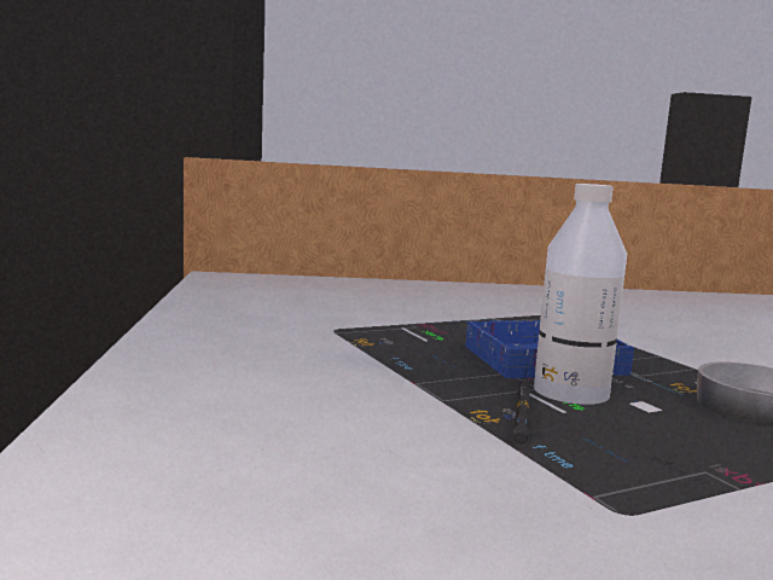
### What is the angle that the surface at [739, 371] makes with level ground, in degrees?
87°.

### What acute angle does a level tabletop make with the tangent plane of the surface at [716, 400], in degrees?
84°.

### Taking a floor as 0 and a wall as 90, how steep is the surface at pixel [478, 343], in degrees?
90°.

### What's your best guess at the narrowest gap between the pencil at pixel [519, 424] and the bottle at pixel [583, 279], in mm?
6 mm.

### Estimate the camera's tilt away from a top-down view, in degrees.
79°.

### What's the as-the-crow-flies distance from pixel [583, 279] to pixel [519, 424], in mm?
137 mm.

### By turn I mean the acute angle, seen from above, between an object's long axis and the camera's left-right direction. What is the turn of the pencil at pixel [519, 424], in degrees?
78°.

